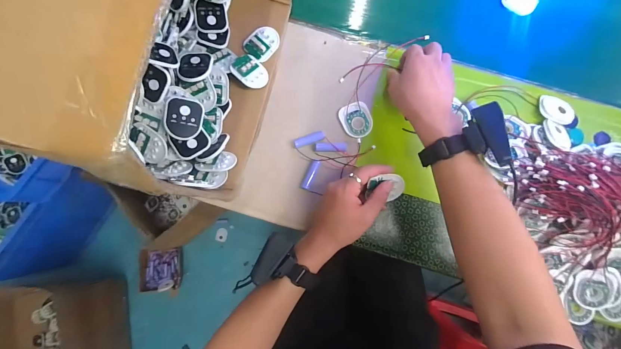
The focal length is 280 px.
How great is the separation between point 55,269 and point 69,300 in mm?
192

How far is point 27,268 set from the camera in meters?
0.971

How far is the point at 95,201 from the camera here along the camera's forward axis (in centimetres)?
112.3

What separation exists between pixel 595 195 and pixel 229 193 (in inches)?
19.85

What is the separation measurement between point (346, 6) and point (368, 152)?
435 millimetres

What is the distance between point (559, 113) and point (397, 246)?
348 millimetres

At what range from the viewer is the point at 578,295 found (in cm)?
41.9

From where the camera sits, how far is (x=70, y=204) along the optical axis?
1.007 meters

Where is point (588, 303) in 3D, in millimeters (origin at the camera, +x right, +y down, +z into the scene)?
(411, 191, 416)

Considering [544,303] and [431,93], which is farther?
[431,93]

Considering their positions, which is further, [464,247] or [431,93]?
[431,93]

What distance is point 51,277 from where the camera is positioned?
1.042m

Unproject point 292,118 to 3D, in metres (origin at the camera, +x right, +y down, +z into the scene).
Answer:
(-0.030, -0.094, 0.470)

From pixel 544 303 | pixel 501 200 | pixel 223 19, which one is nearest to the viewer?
pixel 544 303

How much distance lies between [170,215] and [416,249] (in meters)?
0.949

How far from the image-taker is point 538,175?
16.16 inches

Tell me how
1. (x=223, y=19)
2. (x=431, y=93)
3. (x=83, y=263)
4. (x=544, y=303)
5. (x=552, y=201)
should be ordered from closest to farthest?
(x=544, y=303), (x=431, y=93), (x=552, y=201), (x=223, y=19), (x=83, y=263)

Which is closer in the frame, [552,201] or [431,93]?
[431,93]

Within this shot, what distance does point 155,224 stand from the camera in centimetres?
109.1

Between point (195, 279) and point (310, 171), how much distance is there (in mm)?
963

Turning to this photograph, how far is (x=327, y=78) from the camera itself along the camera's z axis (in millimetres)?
474

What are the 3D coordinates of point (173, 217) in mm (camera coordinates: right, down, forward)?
(-525, 165, 1076)

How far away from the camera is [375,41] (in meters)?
0.487
